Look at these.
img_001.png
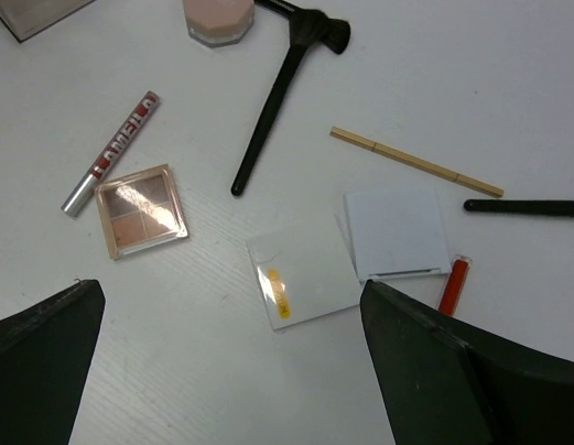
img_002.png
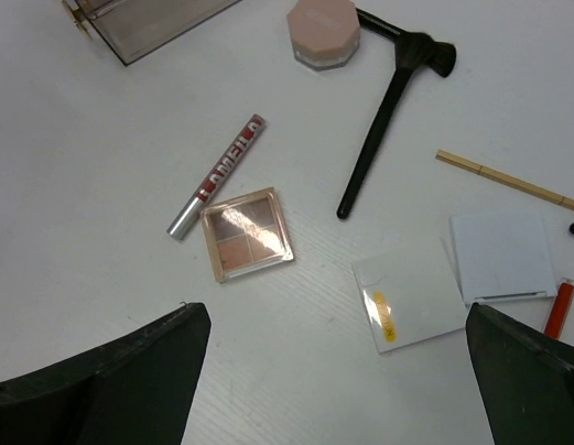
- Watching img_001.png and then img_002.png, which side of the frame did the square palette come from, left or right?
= left
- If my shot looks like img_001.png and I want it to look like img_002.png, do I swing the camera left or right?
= left
